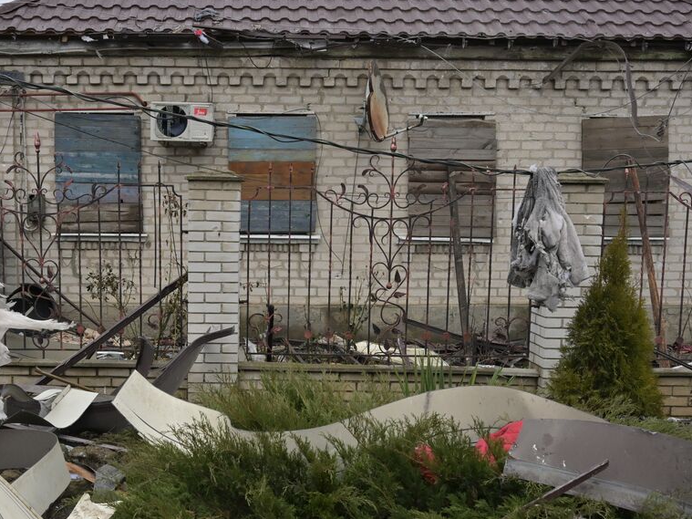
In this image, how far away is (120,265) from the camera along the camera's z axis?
6702mm

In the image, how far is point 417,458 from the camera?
3652mm

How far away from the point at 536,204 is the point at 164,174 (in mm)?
5032

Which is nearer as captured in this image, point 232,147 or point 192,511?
point 192,511

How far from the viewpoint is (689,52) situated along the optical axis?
30.7 ft

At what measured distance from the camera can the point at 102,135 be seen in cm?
925

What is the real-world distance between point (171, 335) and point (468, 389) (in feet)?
12.3

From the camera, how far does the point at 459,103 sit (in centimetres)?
934

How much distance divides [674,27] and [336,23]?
153 inches

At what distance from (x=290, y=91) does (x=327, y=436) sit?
239 inches

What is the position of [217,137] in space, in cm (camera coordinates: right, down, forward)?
(-150, -141, 925)

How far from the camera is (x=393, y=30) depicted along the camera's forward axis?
30.1 ft

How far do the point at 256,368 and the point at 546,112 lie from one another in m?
5.16

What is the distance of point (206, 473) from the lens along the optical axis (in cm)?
370

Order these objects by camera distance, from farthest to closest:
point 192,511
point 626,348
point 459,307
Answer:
point 459,307
point 626,348
point 192,511

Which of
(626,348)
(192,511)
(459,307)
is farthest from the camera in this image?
(459,307)

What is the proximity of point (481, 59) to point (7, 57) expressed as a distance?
535 centimetres

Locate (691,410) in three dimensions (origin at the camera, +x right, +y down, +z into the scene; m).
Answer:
(2.68, 1.18, 6.23)

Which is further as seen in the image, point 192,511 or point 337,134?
point 337,134

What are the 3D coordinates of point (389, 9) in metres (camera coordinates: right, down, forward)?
(0.50, -2.93, 9.58)

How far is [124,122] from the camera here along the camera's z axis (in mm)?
9166

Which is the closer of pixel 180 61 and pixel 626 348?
pixel 626 348

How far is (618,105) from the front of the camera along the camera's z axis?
9.39 metres
